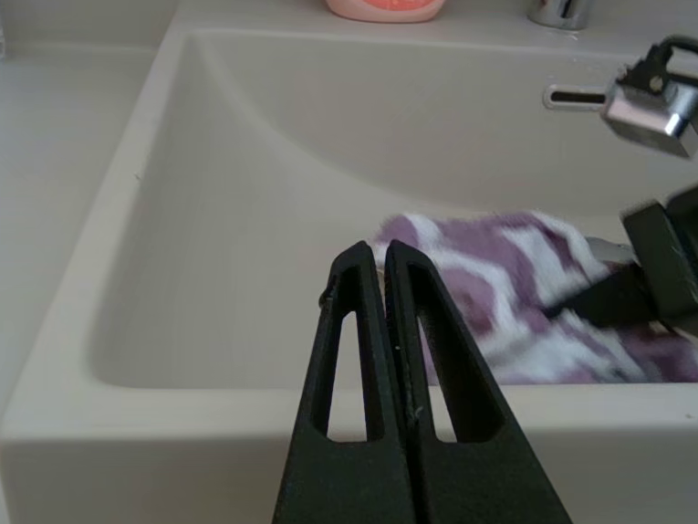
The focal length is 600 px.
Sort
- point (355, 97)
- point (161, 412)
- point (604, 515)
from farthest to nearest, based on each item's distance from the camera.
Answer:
1. point (355, 97)
2. point (604, 515)
3. point (161, 412)

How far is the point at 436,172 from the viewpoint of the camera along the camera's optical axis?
45.0 centimetres

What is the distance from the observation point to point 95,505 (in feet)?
0.459

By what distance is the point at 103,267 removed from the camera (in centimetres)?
16.5

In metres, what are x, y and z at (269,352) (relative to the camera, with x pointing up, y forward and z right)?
(-0.041, 0.265, -0.036)

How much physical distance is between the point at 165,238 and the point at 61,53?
1.103 ft

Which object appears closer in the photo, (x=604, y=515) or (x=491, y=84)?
(x=604, y=515)

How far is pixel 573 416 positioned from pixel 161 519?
0.106 meters

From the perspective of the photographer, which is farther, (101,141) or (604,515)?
(101,141)

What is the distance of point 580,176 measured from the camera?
46.6cm

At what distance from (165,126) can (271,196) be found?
14.3cm

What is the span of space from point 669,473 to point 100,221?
0.583 feet

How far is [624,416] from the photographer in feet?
0.478

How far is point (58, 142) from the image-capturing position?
1.183 ft

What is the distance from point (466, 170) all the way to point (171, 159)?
0.261 meters

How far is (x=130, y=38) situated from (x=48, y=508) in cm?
45.2

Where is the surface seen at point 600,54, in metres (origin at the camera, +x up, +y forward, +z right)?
(0.149, 0.438, 0.181)

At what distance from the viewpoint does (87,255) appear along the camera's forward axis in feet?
0.552

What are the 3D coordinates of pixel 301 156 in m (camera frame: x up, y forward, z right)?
(0.075, 0.429, -0.035)

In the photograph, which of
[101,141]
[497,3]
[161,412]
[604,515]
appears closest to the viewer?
[161,412]

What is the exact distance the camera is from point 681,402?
5.96 inches

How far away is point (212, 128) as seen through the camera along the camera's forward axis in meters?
0.364
